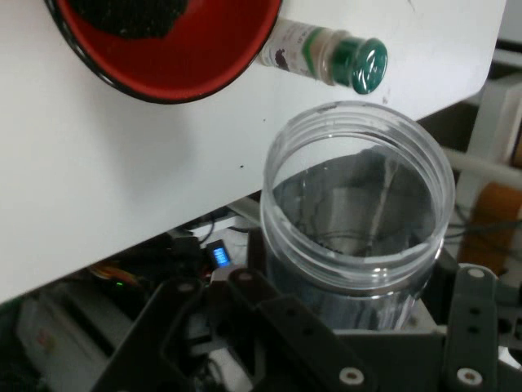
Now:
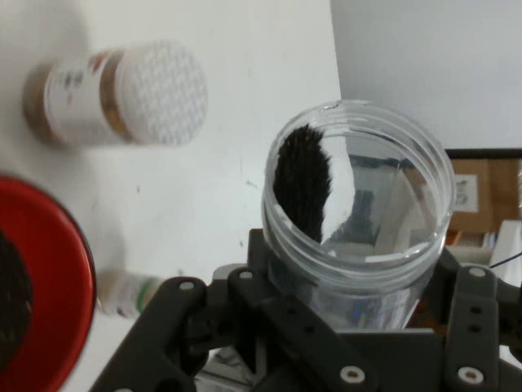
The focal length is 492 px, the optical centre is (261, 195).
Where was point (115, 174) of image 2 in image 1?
out of view
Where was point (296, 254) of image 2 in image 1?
moved
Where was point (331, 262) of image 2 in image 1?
moved
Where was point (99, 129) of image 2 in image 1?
out of view
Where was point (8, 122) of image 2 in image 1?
out of view
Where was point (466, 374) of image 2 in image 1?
on the gripper
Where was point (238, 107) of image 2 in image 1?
out of view
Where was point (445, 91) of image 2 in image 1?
out of view
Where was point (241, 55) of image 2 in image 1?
out of view
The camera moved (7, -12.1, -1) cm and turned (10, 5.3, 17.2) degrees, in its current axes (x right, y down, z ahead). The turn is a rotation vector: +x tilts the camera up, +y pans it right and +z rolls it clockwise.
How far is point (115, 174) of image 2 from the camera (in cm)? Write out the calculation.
In image 1: out of view, so can't triangulate
Depth ≈ 41.7 cm
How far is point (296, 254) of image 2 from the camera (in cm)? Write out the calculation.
In image 1: it moved, so can't triangulate
Depth ≈ 15.0 cm
